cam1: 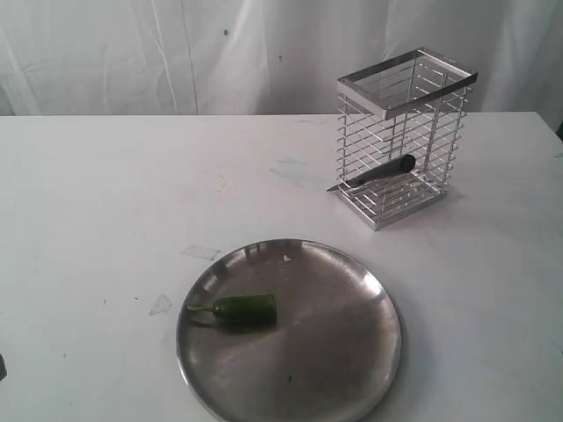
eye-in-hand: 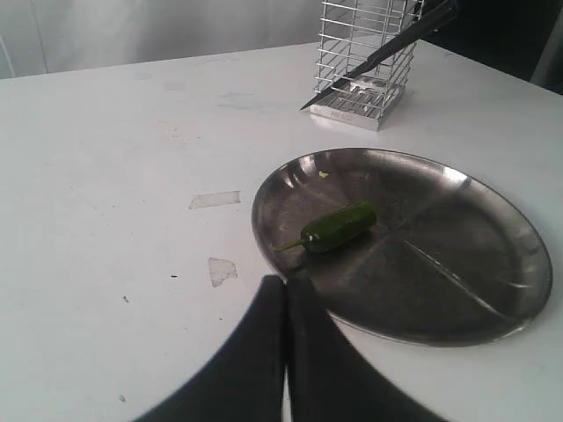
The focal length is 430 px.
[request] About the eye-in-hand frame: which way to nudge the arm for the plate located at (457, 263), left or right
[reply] The plate located at (457, 263) is positioned to the gripper's right.
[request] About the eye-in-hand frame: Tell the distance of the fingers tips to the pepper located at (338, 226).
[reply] The separation between the fingertips and the pepper located at (338, 226) measures 9.6 in.
